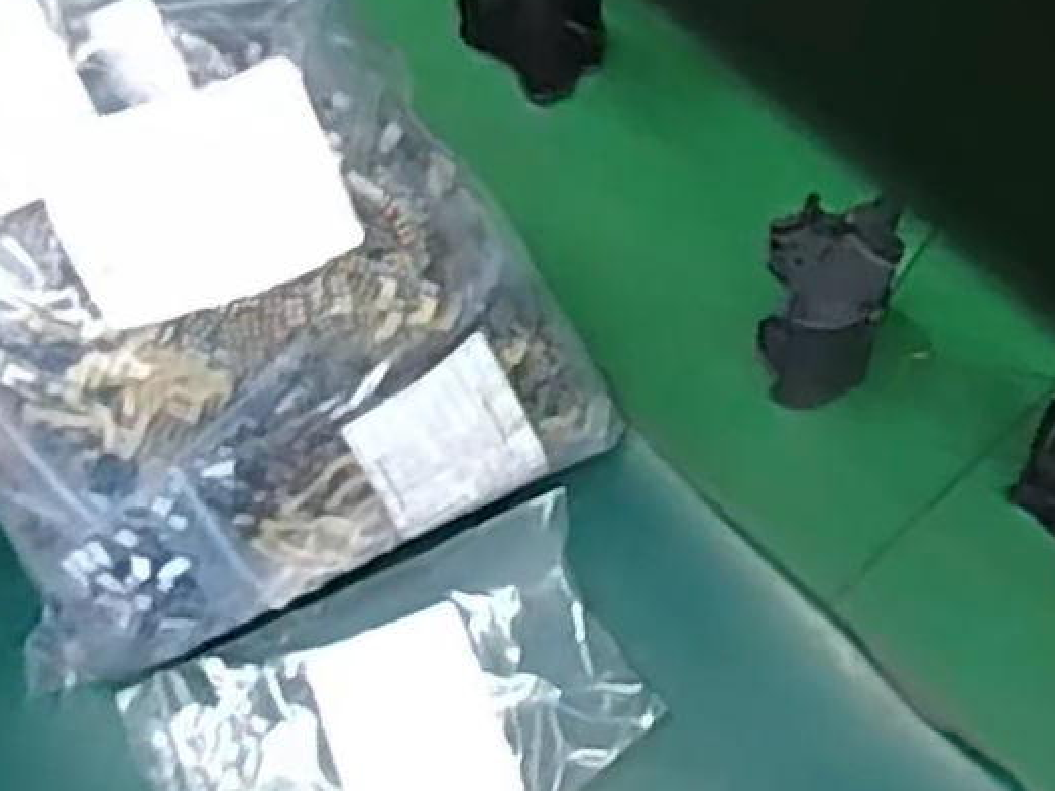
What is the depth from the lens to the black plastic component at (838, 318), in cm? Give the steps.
Opposite edges: (815, 198), (794, 411)
Actual size across the view ≈ 7.1 cm
Size in pixels = √((815 − 794)² + (411 − 198)²) = 214 px
Focal length ≈ 1480 px
Distance from the camera = focal length × actual size / size in pixels = 1480 × 7.1 / 214 = 49.1 cm
